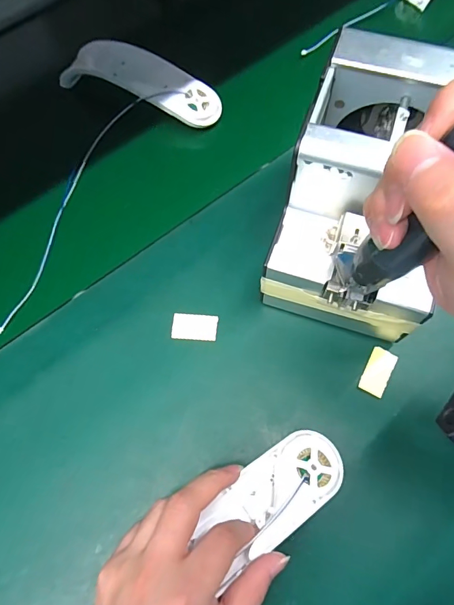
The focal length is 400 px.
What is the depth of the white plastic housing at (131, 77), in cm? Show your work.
Edges: (69, 66), (222, 113)
Actual span ≈ 18.4 cm
Span in the image = √((222 − 69)² + (113 − 66)²) = 160 px
Depth = focal length × actual span / span in the image = 400 × 18.4 / 160 = 46.0 cm
